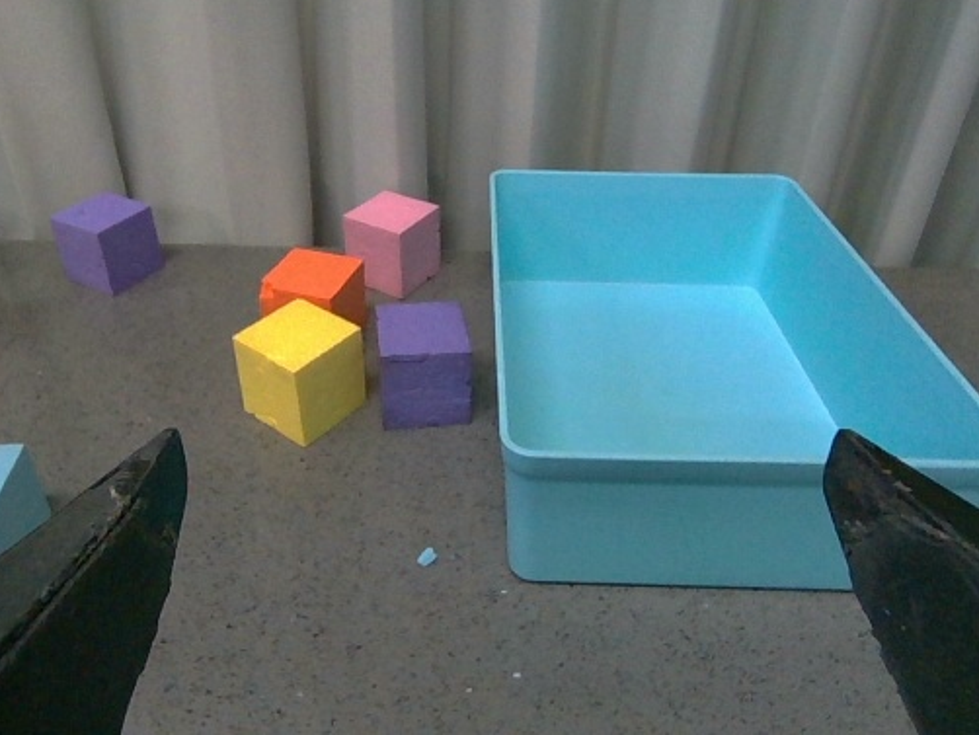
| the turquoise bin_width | 0.276 m. |
